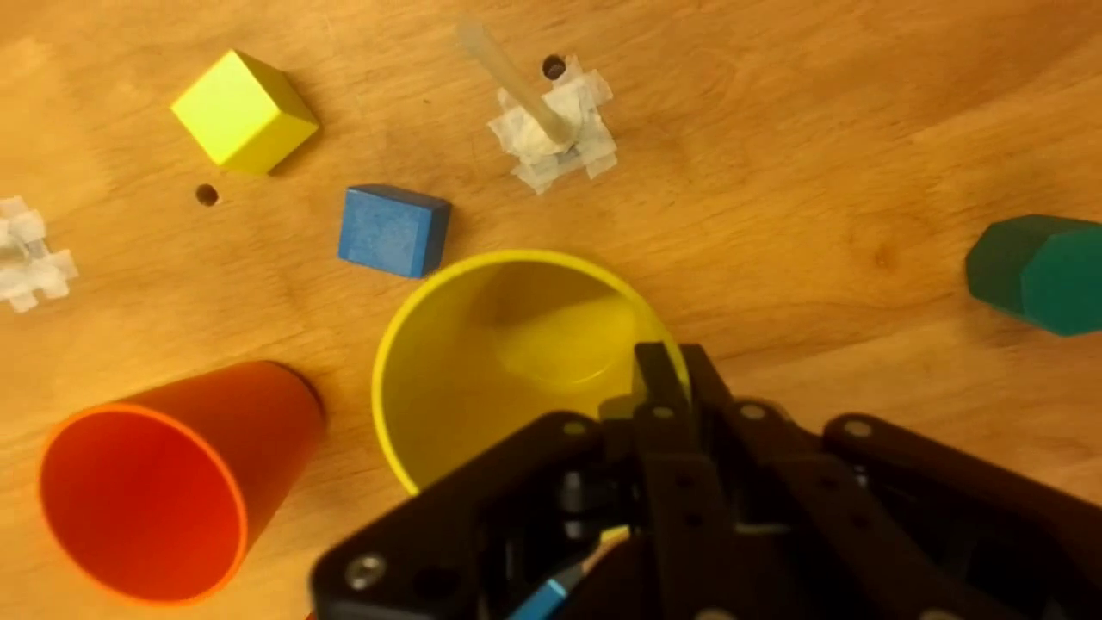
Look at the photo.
In 'from the camera, the yellow cup @ (514, 332) is on the ___ of the orange cup @ (174, 463)', which option is incorrect, left or right?
Left
Going from the bottom of the image toward the top, which do you get to later: the yellow cup @ (514, 332) or the yellow block @ (243, 113)?
The yellow block
With scissors working up from the picture's bottom, which of the yellow cup @ (514, 332) or the small blue block @ (396, 218) do they reach first?
The yellow cup
Rejecting the object shown lower in the frame, which of the small blue block @ (396, 218) or the yellow block @ (243, 113) would be chosen?
The yellow block
Suppose the orange cup @ (174, 463) and the small blue block @ (396, 218) trade spots. Would the orange cup @ (174, 463) then be the one farther right in the image?
Yes
